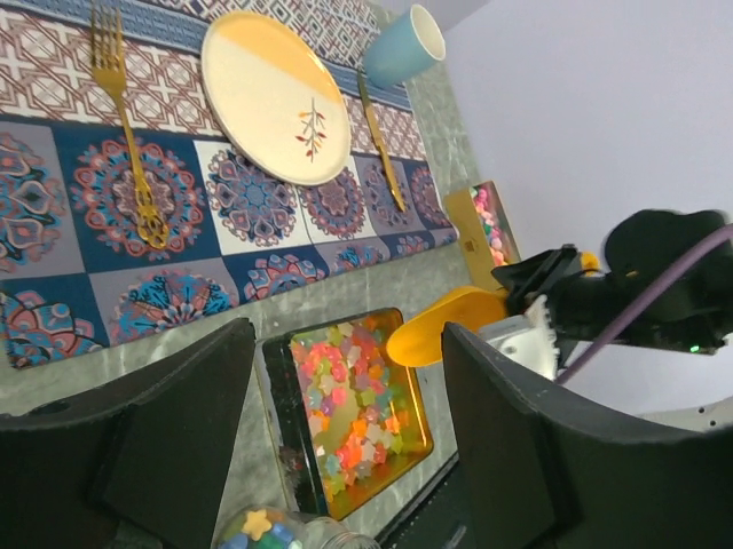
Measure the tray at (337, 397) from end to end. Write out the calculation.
True size: about 17.9 cm
Opposite edges: (323, 323), (367, 500)
Apparent size = sqrt((367 - 323)^2 + (500 - 323)^2) = 182 px
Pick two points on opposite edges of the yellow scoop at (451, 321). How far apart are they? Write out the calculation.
True size: about 12.7 cm
Opposite edges: (392, 360), (499, 290)
Apparent size = sqrt((499 - 392)^2 + (360 - 290)^2) = 128 px
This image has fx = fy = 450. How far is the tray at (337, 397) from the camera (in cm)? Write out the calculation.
Distance from the camera = focal length * true size / apparent size = 450 * 17.9 / 182 = 44.3 cm
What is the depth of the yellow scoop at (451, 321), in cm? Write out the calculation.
Distance from the camera = focal length * true size / apparent size = 450 * 12.7 / 128 = 44.6 cm
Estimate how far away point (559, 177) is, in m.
0.850
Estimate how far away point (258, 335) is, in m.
0.433
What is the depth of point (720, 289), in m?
0.286
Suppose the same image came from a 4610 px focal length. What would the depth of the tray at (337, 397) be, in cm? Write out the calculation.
Distance from the camera = focal length * true size / apparent size = 4610 * 17.9 / 182 = 453.4 cm
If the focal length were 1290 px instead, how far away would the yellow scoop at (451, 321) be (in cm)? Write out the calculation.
Distance from the camera = focal length * true size / apparent size = 1290 * 12.7 / 128 = 128.0 cm
